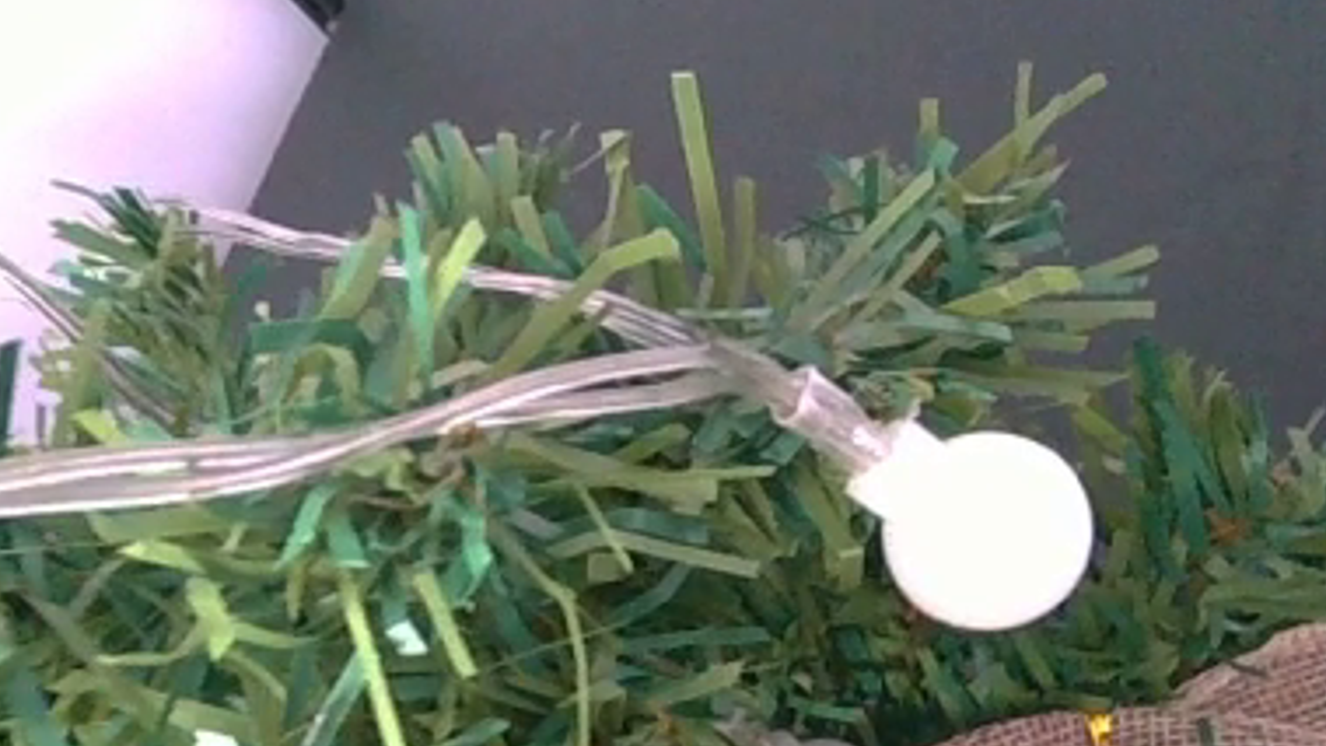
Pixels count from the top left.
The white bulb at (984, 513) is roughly 1.5 centimeters across.
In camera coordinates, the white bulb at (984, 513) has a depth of 10.4 centimeters.
